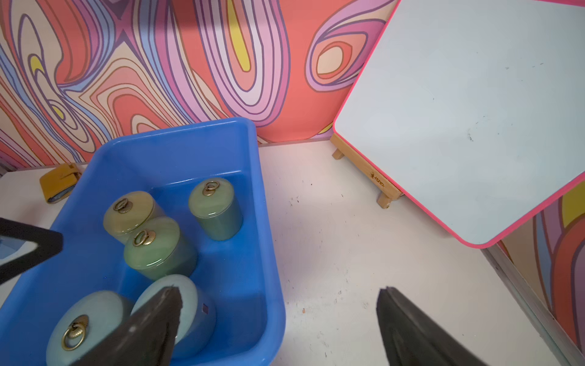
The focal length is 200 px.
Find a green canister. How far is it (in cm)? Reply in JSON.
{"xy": [159, 253], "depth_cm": 29.5}
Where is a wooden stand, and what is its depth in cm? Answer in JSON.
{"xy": [391, 193], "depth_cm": 38.9}
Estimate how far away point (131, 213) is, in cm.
33.8
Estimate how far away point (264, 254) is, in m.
0.243
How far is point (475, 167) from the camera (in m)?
0.306
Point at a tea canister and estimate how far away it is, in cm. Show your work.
Location: (214, 206)
Edges: (205, 180), (225, 239)
Apparent size = sqrt((225 - 205)^2 + (239 - 180)^2) = 62 px
Actual size ≈ 11.0 cm
Depth = focal length * actual size / apparent size = 200 * 11.0 / 62 = 35.5 cm
